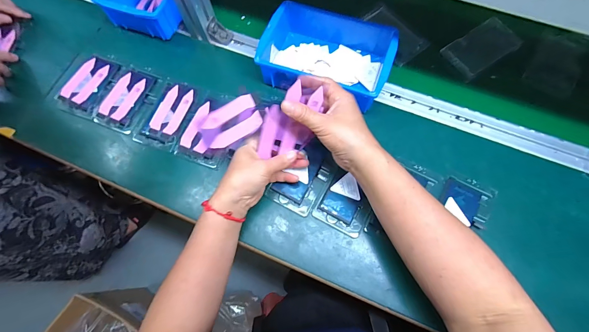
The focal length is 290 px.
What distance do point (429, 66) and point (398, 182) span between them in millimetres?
293

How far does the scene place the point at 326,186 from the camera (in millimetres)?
432

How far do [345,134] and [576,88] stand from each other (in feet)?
1.48

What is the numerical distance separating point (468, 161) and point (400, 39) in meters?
0.25

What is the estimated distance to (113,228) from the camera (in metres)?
0.99

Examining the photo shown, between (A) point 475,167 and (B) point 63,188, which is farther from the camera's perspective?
(B) point 63,188

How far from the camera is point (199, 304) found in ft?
1.15

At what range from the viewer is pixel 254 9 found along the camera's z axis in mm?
816

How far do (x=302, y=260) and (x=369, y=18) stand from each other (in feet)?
1.55

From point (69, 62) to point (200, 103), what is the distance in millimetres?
276

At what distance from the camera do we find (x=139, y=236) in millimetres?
1136

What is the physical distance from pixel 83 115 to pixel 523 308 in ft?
2.12

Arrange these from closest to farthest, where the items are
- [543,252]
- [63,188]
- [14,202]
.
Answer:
1. [543,252]
2. [14,202]
3. [63,188]

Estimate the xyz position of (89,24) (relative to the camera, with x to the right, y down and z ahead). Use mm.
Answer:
(-398, -274, 555)

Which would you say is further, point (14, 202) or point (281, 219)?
point (14, 202)

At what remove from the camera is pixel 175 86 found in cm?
49.2

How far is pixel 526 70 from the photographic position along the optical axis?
49.1 cm

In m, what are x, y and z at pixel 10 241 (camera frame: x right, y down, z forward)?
(-0.629, 0.168, 0.634)

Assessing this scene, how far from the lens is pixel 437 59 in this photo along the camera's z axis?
0.51 m

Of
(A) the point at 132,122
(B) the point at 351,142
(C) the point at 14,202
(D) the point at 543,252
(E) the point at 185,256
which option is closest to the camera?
(B) the point at 351,142

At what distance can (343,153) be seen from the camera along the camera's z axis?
13.23 inches

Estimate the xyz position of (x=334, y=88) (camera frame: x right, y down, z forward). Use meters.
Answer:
(0.049, -0.097, 0.356)

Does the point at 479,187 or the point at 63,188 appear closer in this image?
the point at 479,187
